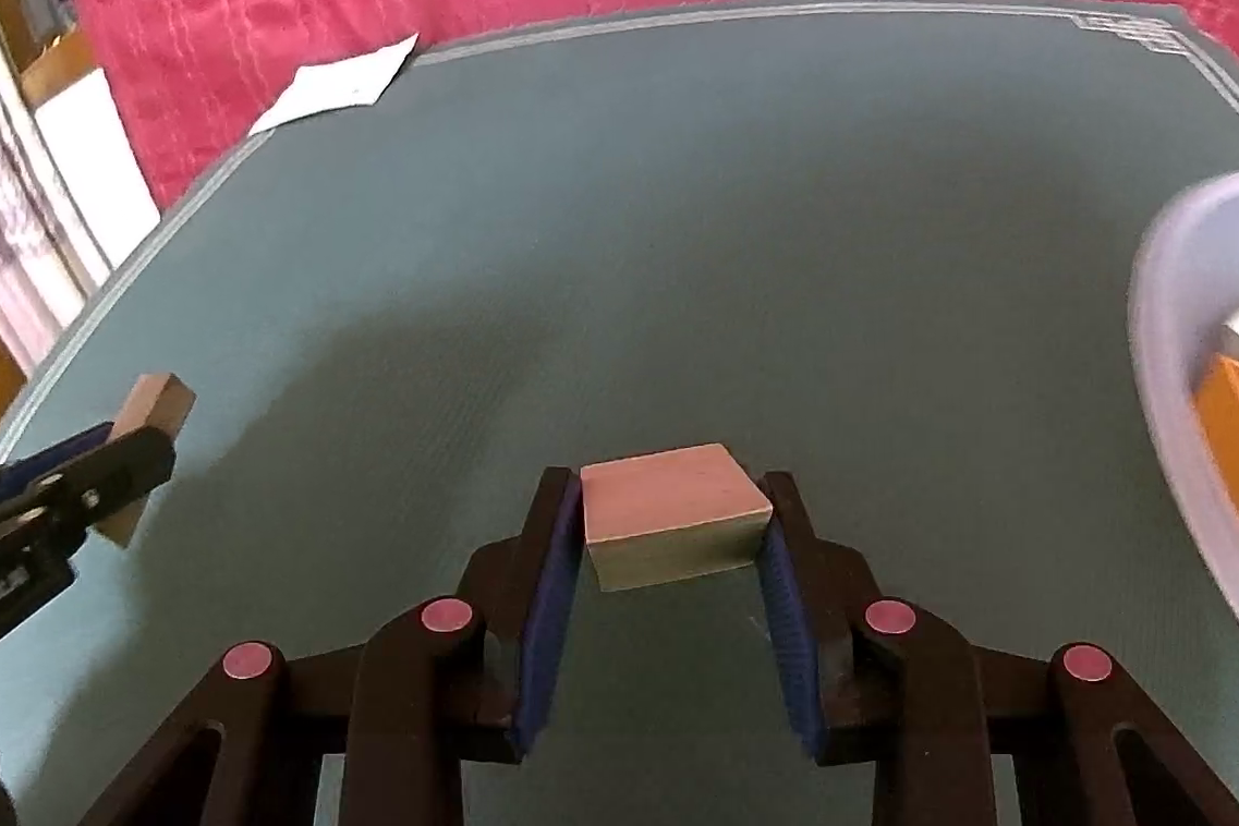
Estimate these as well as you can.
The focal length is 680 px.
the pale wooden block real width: 30 millimetres
